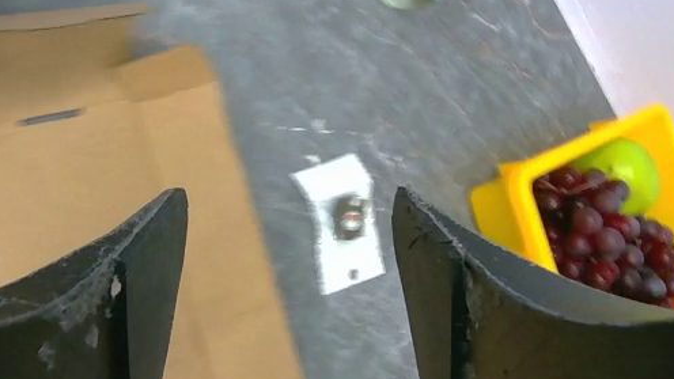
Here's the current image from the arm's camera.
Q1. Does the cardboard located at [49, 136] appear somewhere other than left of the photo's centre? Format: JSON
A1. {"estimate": "no"}

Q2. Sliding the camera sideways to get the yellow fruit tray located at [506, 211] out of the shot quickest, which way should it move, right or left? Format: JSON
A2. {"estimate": "left"}

